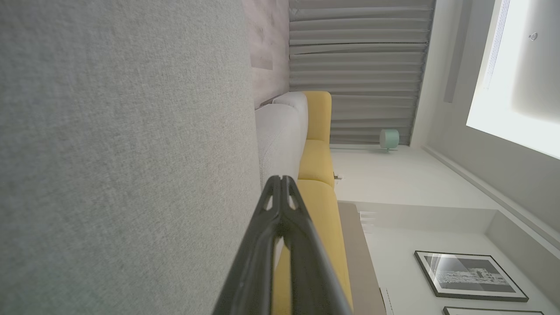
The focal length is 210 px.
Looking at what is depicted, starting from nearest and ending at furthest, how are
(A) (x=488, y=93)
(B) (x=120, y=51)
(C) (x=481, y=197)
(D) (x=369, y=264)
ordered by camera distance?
(B) (x=120, y=51) < (D) (x=369, y=264) < (C) (x=481, y=197) < (A) (x=488, y=93)

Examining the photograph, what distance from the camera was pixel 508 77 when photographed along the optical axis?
2193mm

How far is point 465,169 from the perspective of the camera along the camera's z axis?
2.56m

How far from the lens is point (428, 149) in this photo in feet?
10.99

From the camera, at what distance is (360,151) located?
3.44 metres

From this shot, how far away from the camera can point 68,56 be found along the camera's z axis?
3.61 inches

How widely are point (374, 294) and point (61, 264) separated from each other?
1.38 meters

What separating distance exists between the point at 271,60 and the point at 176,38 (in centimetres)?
221.3

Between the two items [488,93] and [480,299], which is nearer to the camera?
[480,299]

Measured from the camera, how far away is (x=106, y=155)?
0.368 feet

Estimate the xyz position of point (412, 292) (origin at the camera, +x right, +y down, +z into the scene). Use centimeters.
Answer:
(91.0, 86.0, 142.9)

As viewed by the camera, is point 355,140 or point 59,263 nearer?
point 59,263

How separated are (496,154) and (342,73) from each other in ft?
7.29

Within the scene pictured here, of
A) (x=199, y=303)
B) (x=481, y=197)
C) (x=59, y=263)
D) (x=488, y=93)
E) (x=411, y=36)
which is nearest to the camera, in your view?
(x=59, y=263)

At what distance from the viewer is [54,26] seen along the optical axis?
8.5 cm

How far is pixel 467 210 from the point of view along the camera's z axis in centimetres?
188.6

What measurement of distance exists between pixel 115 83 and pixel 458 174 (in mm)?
3330

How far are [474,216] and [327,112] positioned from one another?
188.5cm

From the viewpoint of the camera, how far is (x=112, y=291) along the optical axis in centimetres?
11.8

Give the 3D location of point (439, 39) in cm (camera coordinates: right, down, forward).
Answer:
(227.9, -182.6, 294.9)

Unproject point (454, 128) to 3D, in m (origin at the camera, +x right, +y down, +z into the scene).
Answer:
(2.378, -0.518, 2.833)

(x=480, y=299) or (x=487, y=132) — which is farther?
(x=487, y=132)

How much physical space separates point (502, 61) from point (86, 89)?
11.702 ft
